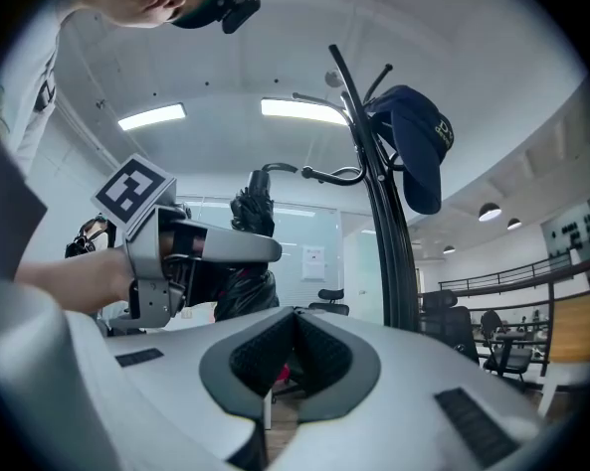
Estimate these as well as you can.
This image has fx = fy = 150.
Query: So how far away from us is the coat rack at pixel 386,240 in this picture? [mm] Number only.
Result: 202
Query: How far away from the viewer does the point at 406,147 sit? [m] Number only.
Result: 0.144
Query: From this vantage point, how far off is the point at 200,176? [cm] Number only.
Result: 230.4
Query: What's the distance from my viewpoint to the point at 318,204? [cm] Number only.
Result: 242.6
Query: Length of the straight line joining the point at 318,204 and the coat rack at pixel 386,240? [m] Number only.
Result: 2.301
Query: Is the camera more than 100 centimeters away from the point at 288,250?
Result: yes
